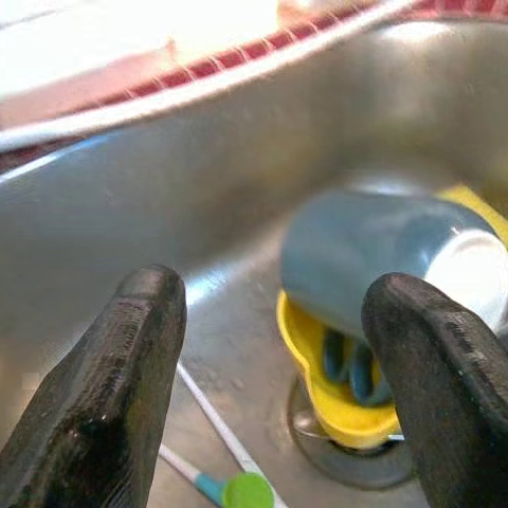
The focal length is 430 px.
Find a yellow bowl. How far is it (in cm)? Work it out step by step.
Position in the image: (354, 425)
Opposite edges: (278, 326), (381, 442)
Span in the image = √((381 − 278)² + (442 − 326)²) = 155 px
Real span ≈ 7.3 cm
Depth = focal length × real span / span in the image = 430 × 7.3 / 155 = 20.3 cm
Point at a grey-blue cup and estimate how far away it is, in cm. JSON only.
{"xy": [346, 238], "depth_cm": 20.1}
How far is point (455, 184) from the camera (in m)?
0.33
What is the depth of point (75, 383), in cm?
6.1
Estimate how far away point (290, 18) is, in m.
0.29
